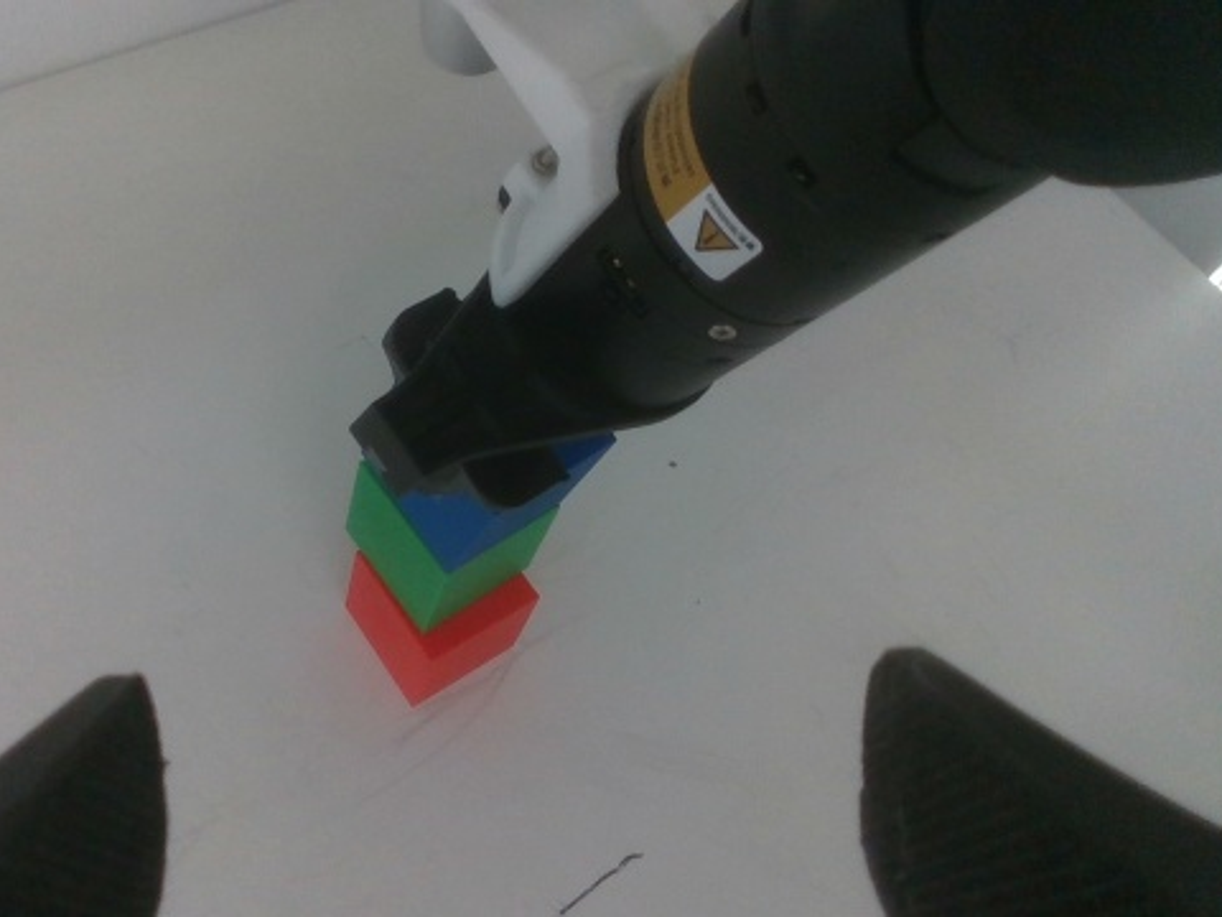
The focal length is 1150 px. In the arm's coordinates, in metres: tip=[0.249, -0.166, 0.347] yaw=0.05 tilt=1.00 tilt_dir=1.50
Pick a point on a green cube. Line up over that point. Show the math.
Green cube: pixel (428, 589)
Going straight down, the gripper lands: below the picture
Error right in the picture ≈ 0.015 m
Error up in the picture ≈ 0.142 m
Picture right, in the arm's axes = (cos(yaw), sin(yaw)) = (cos(0.05), sin(0.05)) = (0.999, 0.050)
Picture up, in the arm's axes = (-sin(yaw), cos(yaw)) = (-0.050, 0.999)
Move = error right · picture right + error up · picture up = 0.015 · (0.999, 0.050) + 0.142 · (-0.050, 0.999) = (0.008, 0.143) m
Target = tip + move = (0.249, -0.166) + (0.008, 0.143) = (0.257, -0.023) m
Length of the move = √(0.008² + 0.143²) = 0.143 m
Lined up before the move (within 0.02 m)? 0.143 ≥ 0.02, so no
